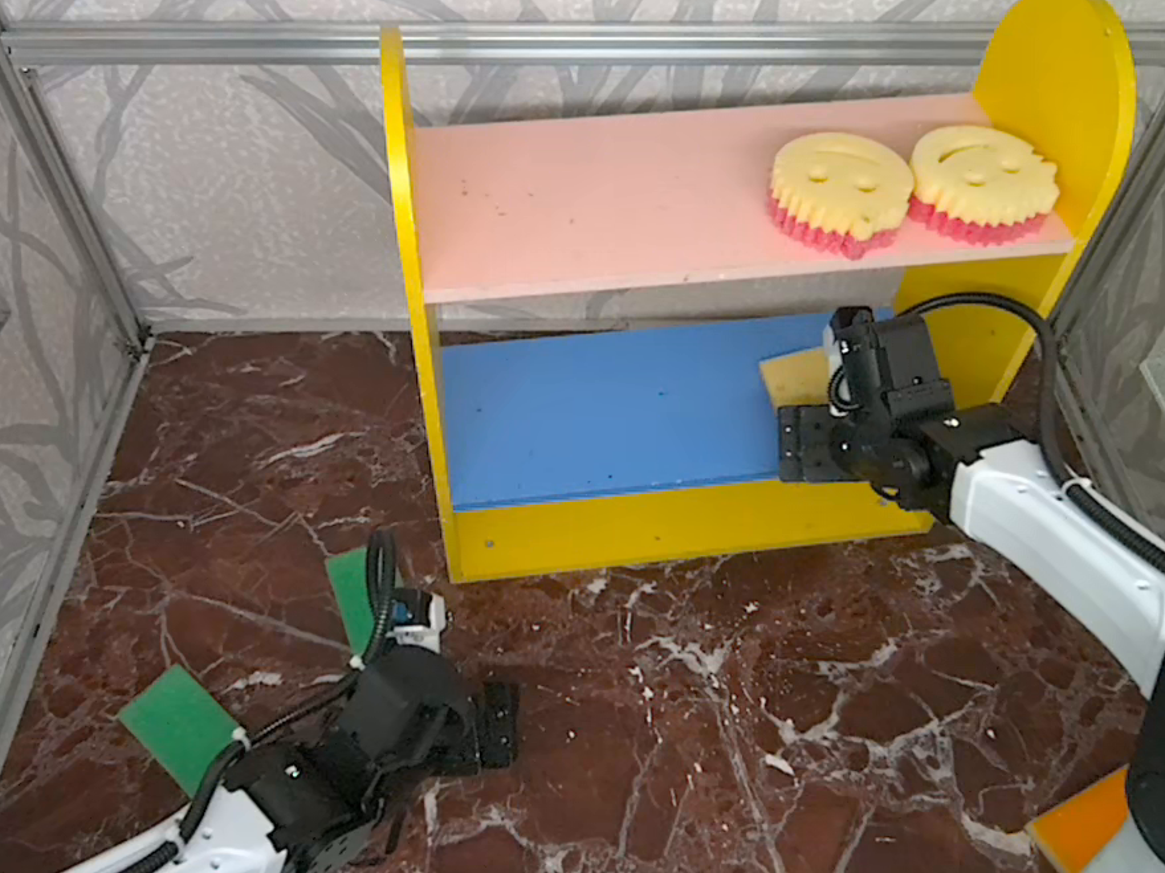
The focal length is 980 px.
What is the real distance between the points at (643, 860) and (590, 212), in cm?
54.5
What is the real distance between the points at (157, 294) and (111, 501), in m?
0.296
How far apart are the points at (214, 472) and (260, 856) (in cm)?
61.2
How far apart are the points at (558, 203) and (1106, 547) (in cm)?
44.1
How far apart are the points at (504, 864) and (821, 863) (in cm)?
27.1
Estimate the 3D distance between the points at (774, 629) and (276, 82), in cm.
76.1
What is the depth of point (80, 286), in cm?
116.9
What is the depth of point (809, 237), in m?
0.718
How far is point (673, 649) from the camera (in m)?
0.959
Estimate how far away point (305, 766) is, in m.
0.631
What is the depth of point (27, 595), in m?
1.047
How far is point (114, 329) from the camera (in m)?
1.233
